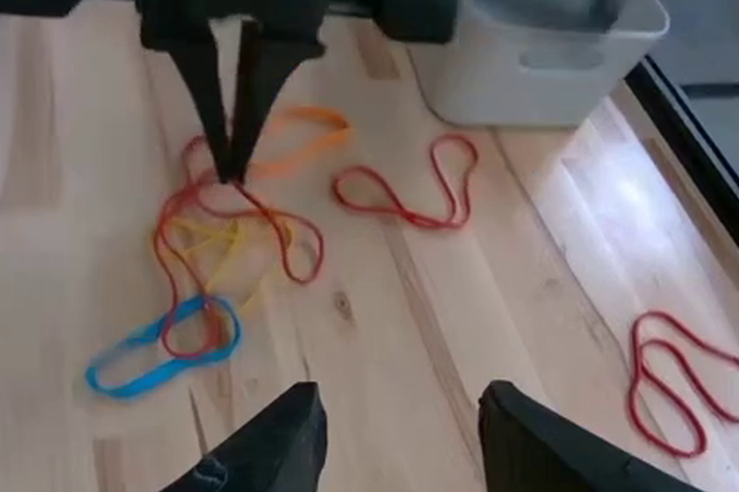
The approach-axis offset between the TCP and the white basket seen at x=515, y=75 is 29 cm.
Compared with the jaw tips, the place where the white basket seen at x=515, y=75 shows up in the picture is higher.
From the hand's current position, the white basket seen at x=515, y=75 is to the right.
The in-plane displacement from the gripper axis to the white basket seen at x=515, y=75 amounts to 9 cm right and 7 cm up.
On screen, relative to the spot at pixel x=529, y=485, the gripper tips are higher.
